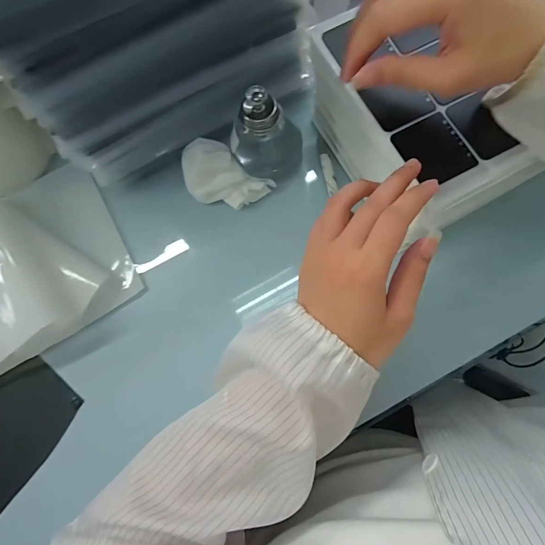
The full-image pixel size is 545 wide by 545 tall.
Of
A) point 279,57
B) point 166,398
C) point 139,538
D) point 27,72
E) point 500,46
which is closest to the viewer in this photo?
point 500,46

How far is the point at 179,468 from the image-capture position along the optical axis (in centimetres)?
25.0

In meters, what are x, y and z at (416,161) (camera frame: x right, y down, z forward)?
(0.103, -0.080, 0.240)

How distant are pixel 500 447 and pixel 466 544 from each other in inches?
3.62

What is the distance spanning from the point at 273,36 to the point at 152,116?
148 mm

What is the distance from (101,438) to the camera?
0.41 metres

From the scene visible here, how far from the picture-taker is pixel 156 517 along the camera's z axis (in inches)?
9.35

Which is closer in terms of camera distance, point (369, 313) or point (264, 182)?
point (369, 313)

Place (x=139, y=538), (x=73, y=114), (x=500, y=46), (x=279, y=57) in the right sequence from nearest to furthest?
(x=500, y=46) < (x=139, y=538) < (x=73, y=114) < (x=279, y=57)

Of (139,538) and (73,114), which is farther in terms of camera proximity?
(73,114)

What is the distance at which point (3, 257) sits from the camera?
355 millimetres

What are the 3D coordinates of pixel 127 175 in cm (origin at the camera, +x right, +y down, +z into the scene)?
(-16.6, -11.3, 39.7)

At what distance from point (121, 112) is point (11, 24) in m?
0.10

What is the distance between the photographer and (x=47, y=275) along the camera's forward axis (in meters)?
0.36

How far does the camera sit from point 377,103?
0.33 m

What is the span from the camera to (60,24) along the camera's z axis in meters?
0.26

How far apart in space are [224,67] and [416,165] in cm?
22.2

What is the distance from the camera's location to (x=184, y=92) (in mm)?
346

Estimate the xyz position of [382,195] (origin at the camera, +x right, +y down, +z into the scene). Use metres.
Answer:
(0.074, -0.053, 0.229)

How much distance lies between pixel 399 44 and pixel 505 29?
124mm

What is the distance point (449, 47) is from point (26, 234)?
41.8cm

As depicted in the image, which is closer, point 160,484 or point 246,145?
point 160,484

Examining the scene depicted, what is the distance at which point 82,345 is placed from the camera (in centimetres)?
40.5
